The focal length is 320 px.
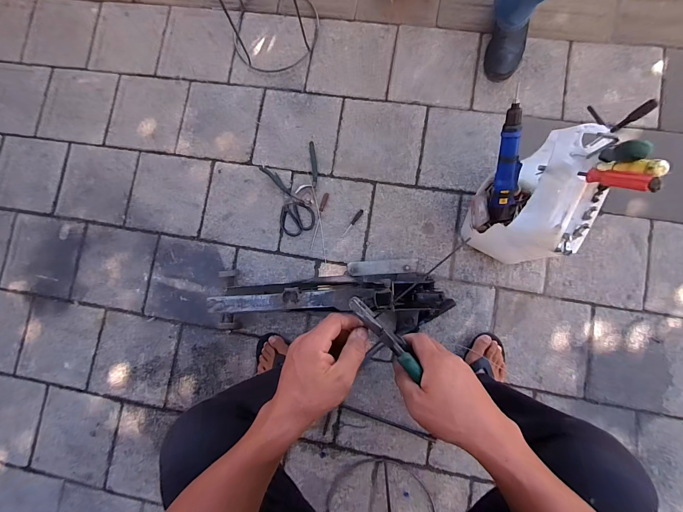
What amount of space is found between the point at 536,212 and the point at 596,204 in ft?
0.456

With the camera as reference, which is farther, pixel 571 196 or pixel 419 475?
pixel 419 475

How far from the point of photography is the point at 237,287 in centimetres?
89.7

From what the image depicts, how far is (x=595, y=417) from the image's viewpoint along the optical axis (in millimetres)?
807

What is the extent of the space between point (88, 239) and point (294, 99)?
75.7 centimetres

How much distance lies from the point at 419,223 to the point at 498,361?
0.415 m

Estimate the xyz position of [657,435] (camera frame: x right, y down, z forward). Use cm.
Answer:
(79.4, 45.0, 79.3)

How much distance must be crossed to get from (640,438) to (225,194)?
1.284 meters

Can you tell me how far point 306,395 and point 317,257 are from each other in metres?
0.585

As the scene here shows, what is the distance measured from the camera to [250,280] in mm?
921

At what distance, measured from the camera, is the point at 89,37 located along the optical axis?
1033 millimetres

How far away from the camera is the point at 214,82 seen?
0.987 metres

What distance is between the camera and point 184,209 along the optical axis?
95.1cm

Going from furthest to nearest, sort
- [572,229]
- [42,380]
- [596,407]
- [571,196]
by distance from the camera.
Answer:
[42,380], [596,407], [572,229], [571,196]

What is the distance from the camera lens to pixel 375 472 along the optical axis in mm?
837

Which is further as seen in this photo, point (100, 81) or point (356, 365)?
point (100, 81)

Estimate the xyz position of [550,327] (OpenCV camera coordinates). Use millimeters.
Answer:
(557, 191, 841)

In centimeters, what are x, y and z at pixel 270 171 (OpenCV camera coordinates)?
(-21.1, -25.2, 94.1)

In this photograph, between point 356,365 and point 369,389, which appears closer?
point 356,365

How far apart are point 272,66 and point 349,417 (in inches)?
41.80

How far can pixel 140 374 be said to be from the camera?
35.43 inches

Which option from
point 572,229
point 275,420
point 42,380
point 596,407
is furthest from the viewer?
point 42,380

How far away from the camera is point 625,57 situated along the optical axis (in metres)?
0.890
